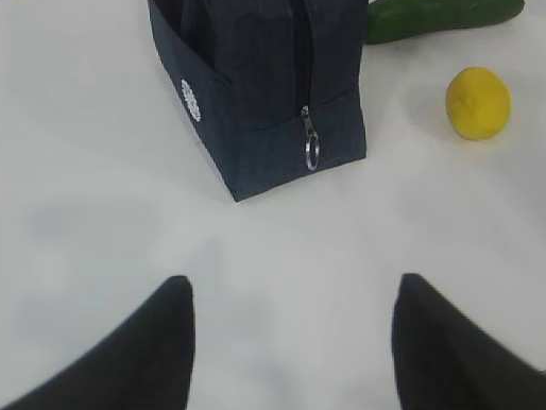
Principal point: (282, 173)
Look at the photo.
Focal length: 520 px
Prompt: Locate the lemon relative to the gripper fingertips. Express the answer as x, y, z in meters on the camera axes x right, y down, z forward.
Response: 0.157, -0.093, 0.308

Prompt: In the camera's frame, with x right, y down, z forward, what is the (x, y, z) position of the small round white logo in meters?
Response: -0.068, -0.053, 0.390

